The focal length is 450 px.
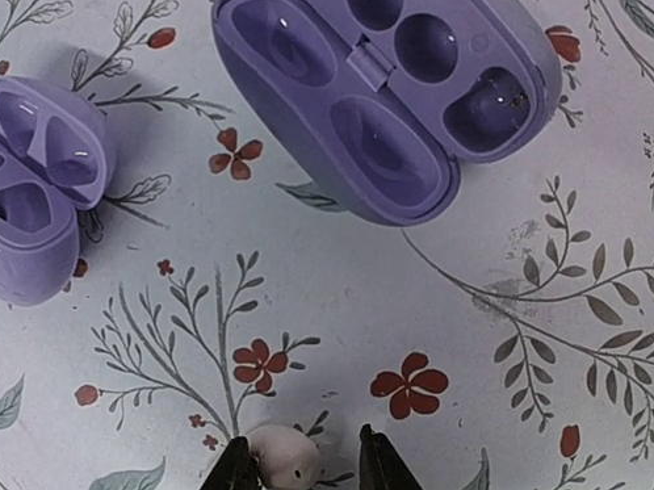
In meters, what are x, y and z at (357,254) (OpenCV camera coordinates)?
(0.007, 0.002, 0.101)

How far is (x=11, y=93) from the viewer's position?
0.282 feet

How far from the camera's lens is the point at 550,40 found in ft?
0.320

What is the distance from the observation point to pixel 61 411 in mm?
105

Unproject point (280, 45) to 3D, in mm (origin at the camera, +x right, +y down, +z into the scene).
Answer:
(-9, -41, 86)

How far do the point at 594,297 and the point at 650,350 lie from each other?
0.026 meters

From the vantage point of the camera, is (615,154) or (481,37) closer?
(481,37)

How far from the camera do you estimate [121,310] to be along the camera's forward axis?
103 mm

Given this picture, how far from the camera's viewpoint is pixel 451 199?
84 mm

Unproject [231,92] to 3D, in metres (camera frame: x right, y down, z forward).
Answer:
(-0.023, -0.036, 0.101)

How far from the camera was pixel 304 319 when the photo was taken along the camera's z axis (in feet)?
0.332

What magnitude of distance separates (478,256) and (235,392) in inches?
2.57

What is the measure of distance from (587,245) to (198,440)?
0.355 feet

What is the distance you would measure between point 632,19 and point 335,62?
90 mm

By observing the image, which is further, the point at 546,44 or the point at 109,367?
the point at 109,367

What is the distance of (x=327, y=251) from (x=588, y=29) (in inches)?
3.63

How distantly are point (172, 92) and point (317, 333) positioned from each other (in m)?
0.068

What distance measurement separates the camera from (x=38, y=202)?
8.4 centimetres

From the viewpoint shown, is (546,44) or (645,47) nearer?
(546,44)

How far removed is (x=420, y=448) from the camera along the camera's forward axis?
3.96 inches

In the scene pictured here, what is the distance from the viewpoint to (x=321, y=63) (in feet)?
0.286
